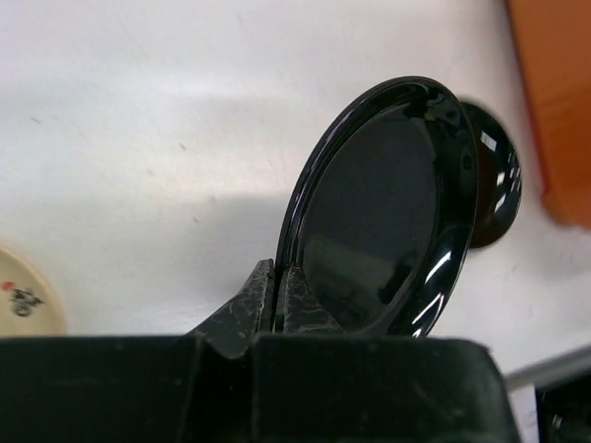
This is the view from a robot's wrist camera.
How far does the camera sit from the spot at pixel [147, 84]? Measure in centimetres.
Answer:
Approx. 27.7cm
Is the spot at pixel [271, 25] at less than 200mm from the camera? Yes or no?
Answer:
No
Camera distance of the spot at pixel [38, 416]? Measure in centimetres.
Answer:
Approx. 3.0cm
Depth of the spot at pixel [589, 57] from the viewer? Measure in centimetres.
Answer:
Approx. 35.3cm
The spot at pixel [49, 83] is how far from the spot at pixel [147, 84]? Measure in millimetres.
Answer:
Approx. 61mm
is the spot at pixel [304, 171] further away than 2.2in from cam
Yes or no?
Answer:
Yes
